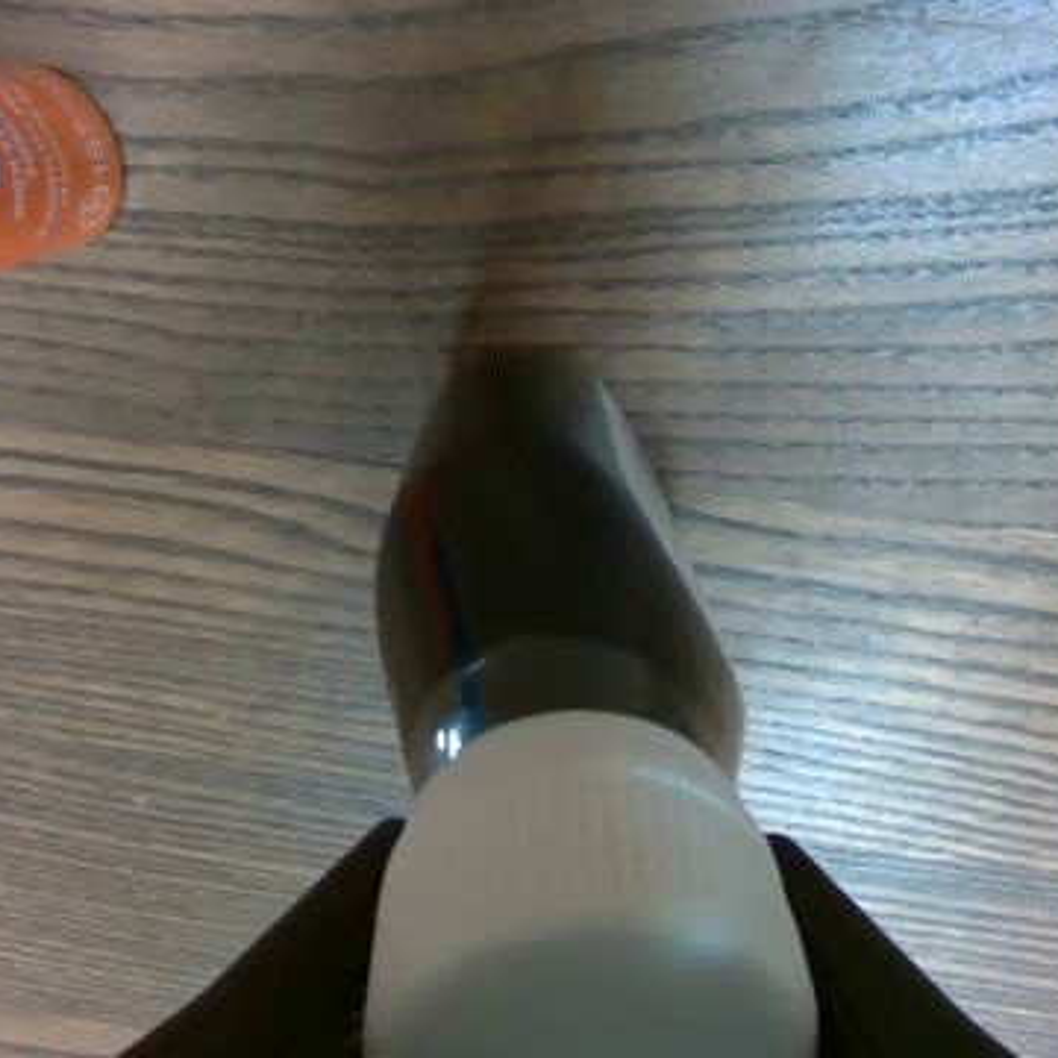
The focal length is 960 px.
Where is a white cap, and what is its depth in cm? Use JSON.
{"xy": [589, 938], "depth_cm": 6.3}
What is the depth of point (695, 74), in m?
0.135
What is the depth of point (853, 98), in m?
0.134
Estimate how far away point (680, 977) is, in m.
0.063
